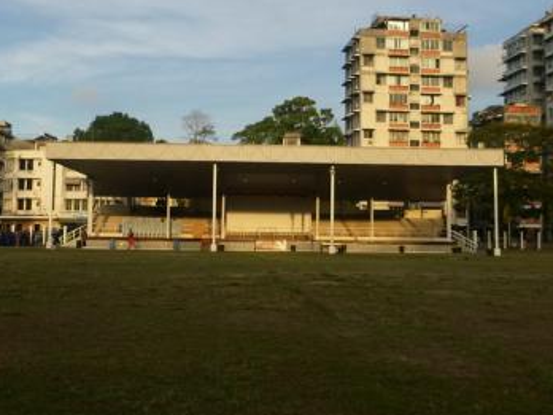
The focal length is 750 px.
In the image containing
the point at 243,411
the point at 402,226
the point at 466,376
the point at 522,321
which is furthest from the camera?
the point at 402,226

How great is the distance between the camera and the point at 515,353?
9.05 metres

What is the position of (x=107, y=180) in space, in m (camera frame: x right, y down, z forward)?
(-12.64, -2.03, 56.02)

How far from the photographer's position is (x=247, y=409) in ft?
20.2

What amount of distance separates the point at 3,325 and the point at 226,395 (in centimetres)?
539

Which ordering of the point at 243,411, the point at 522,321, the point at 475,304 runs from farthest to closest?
the point at 475,304, the point at 522,321, the point at 243,411

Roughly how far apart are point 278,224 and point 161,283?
4028 cm

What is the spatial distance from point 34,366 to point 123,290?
8.78 meters

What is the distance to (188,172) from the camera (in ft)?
163

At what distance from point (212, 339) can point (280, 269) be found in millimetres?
15250

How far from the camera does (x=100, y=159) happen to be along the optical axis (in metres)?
43.0

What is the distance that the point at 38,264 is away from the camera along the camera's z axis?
1012 inches

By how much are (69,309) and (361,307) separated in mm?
5115

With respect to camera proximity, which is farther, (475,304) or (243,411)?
(475,304)

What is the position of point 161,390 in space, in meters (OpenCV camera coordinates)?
(-1.02, 1.62, 6.74)

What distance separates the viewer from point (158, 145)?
43.1 meters

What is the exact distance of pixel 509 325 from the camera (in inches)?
459

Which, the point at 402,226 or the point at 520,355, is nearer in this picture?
the point at 520,355

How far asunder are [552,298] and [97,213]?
1866 inches

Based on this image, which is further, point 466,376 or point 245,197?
point 245,197

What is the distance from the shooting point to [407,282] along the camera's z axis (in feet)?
65.1

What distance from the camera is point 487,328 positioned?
11.2m

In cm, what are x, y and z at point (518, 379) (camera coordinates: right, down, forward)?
(240, 169, 755)
